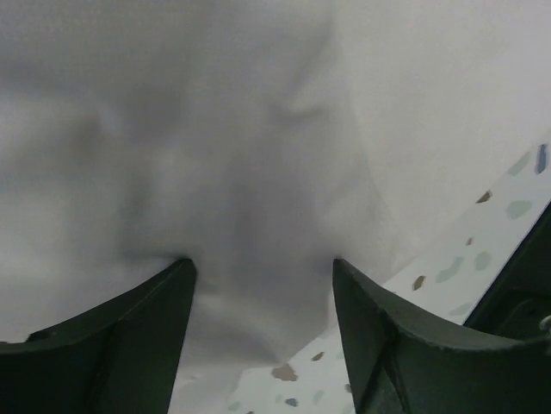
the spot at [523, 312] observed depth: 21.3 centimeters
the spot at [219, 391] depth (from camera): 19.6 centimeters
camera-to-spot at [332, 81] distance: 12.8 centimeters
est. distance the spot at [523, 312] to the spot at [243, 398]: 18.6 centimeters
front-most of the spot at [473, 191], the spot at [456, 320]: the spot at [473, 191]
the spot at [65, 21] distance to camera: 10.2 centimeters
